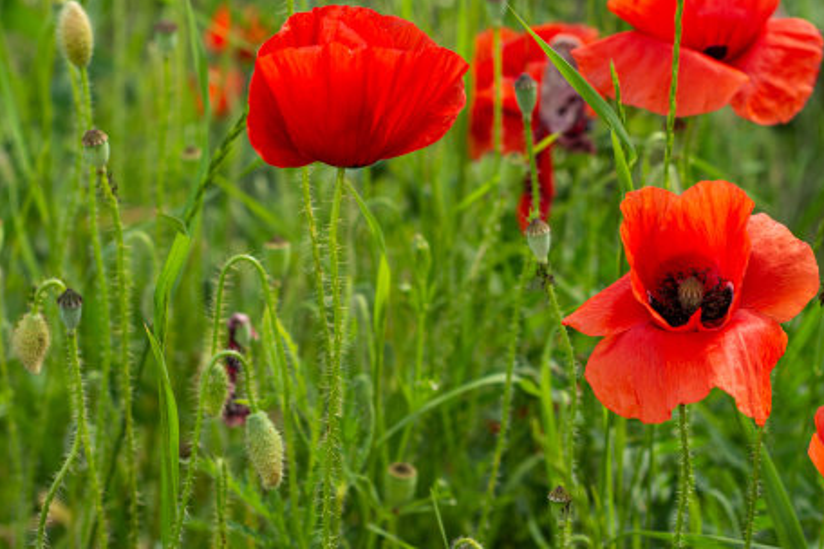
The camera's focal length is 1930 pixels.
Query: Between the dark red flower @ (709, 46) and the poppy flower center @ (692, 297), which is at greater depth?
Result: The dark red flower.
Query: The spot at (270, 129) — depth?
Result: 52.4 centimeters.
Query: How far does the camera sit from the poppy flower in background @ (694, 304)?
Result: 53.8 centimeters.
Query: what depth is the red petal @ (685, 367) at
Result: 50.3 centimeters.
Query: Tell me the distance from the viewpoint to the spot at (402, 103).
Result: 52.2 centimeters.
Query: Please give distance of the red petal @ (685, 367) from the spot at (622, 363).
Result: 1.7 centimeters.
